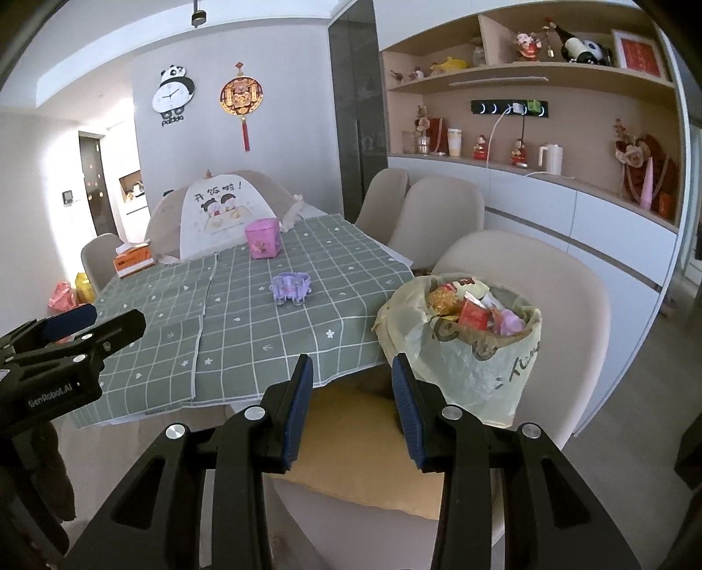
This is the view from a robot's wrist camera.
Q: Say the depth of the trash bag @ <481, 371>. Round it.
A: Maybe 0.29 m.
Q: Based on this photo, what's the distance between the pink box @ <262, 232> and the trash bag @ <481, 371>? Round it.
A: That's roughly 0.57 m.
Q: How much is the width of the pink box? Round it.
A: Approximately 0.08 m.
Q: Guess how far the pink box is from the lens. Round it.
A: The depth is 0.63 m.
